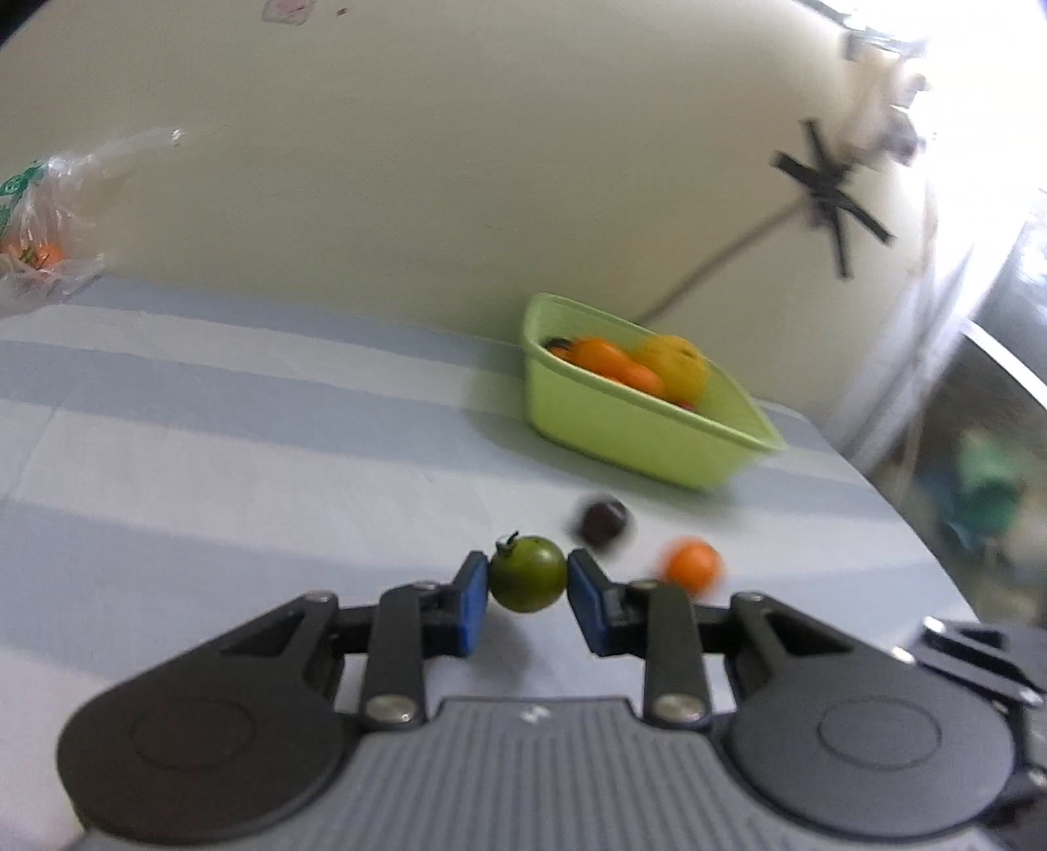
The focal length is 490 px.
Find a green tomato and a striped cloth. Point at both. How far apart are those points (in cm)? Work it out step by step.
Green tomato: pixel (529, 568), depth ≈ 14.8 cm
Striped cloth: pixel (205, 459), depth ≈ 17.7 cm
Offset across the image ≈ 14.5 cm
Depth offset = 17.7 - 14.8 = 2.9 cm
Straight-line distance = sqrt(offset across the image^2 + depth offset^2) = sqrt(14.5^2 + 2.9^2) = 14.8 cm
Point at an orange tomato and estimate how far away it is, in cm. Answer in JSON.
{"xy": [692, 565], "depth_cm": 20.8}
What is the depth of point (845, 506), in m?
0.394
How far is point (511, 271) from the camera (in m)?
0.374
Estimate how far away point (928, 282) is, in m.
0.476
